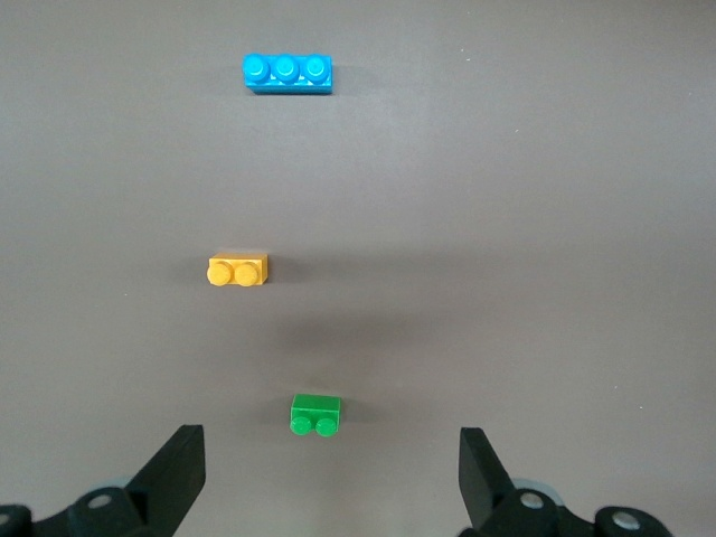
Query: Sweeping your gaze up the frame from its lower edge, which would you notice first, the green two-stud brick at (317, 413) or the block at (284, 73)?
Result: the green two-stud brick
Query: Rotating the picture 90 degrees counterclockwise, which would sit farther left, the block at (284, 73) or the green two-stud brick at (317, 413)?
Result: the block
